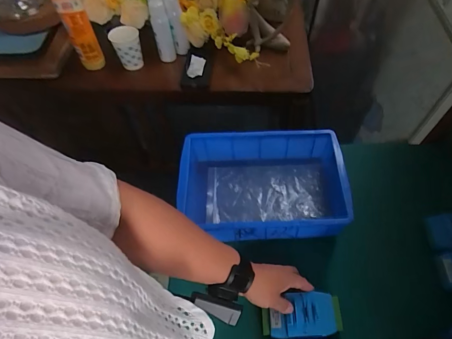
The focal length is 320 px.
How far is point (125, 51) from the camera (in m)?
0.798
